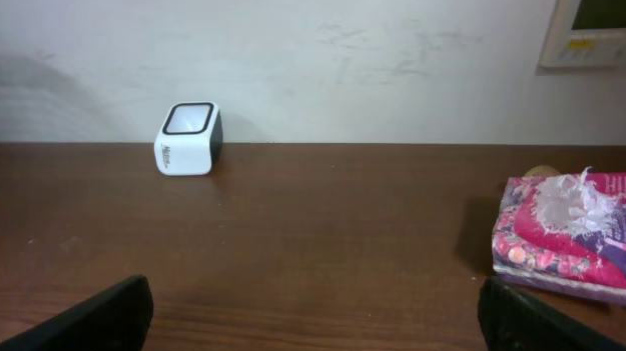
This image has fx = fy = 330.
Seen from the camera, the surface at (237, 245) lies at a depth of 380 mm.
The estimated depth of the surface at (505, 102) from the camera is 571 mm.
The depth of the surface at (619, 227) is 264 mm.
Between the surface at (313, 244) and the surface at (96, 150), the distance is 520 mm.
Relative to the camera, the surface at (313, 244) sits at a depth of 378 mm.
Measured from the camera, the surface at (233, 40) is 565 mm away.
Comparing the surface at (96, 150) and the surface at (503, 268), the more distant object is the surface at (96, 150).
